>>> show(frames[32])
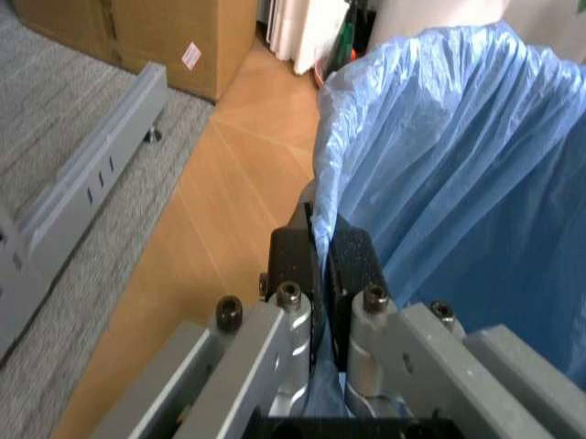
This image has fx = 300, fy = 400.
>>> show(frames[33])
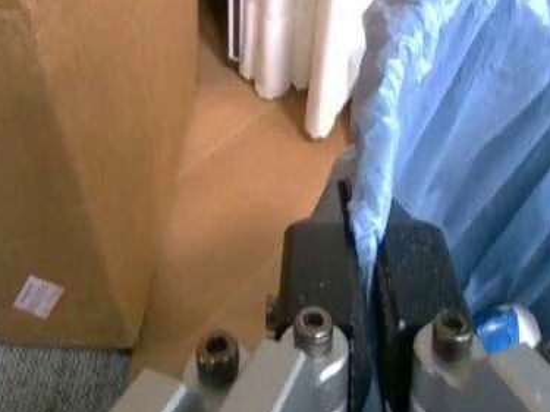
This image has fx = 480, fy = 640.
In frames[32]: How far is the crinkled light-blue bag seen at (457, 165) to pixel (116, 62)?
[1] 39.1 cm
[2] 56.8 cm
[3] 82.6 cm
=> 3
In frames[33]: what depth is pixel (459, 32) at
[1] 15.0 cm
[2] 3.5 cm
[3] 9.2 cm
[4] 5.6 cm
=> 1
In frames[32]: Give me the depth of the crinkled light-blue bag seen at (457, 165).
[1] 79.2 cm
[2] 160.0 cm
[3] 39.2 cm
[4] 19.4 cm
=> 4
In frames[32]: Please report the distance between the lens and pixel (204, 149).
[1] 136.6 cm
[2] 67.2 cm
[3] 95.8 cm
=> 2
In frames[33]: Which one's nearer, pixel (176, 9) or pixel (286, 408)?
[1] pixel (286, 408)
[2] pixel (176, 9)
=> 1
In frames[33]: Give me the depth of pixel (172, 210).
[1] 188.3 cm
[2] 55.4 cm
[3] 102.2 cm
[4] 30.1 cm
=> 2
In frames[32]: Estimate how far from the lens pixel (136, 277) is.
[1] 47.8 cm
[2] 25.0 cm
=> 1
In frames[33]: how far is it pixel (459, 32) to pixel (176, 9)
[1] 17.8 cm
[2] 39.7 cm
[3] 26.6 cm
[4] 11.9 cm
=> 2
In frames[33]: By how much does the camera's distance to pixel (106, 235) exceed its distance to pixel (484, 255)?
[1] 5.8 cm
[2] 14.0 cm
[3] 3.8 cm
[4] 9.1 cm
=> 2
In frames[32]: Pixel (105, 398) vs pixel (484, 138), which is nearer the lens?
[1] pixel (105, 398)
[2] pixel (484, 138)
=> 2
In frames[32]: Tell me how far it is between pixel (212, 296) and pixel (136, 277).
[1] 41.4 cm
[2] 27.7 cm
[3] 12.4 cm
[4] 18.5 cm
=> 3
